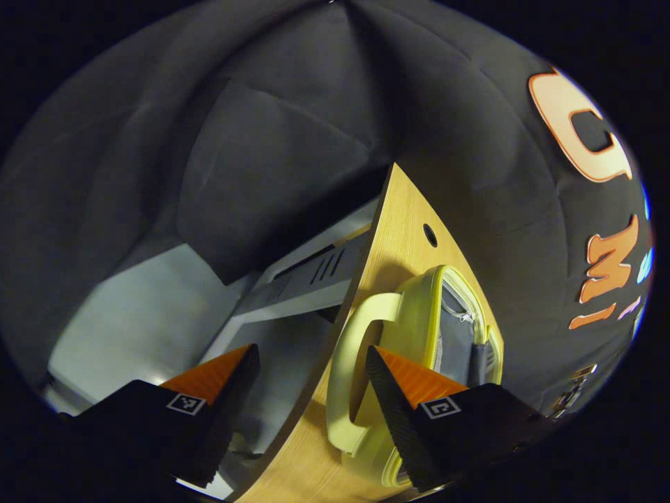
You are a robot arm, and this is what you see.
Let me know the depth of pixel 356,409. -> 14.5 cm
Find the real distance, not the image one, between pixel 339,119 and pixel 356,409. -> 51.3 cm
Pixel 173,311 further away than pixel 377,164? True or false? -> true
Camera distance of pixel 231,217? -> 56.1 cm
